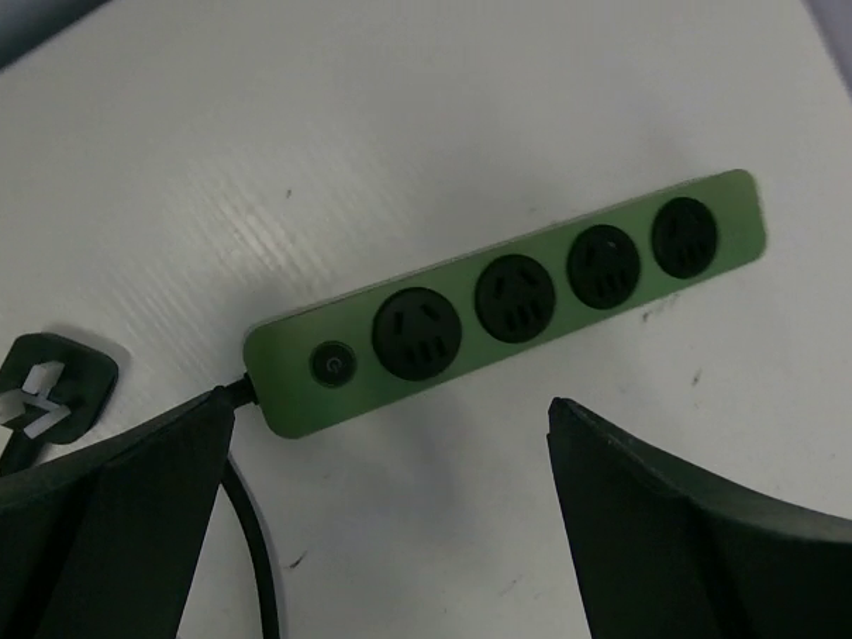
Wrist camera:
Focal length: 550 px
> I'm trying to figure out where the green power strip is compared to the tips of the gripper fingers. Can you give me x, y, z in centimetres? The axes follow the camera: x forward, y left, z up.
(6.3, 3.0, 0.6)
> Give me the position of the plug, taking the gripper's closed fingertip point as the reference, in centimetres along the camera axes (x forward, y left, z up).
(5.2, 12.7, 0.0)
